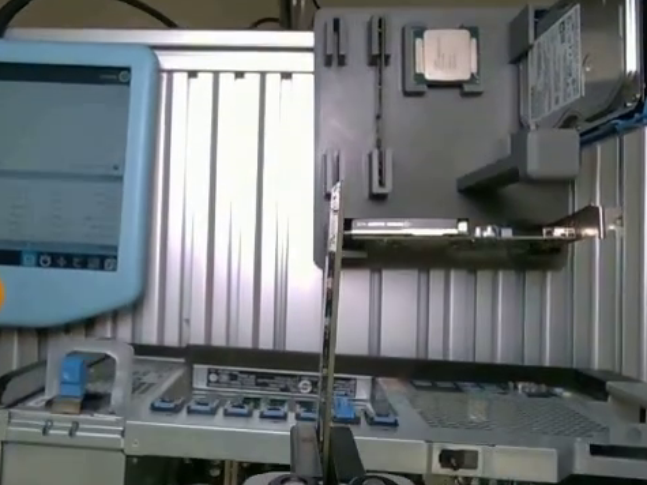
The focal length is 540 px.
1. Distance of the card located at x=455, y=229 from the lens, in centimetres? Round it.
37 centimeters
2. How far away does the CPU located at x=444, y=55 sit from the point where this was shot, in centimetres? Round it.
44 centimeters
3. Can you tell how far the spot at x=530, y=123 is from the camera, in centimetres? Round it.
43 centimeters
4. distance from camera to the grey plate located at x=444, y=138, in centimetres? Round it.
45 centimeters
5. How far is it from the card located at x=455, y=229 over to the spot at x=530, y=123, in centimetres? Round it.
13 centimeters
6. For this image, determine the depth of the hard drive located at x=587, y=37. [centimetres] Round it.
35 centimeters
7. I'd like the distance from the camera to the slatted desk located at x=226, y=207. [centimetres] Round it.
45 centimeters
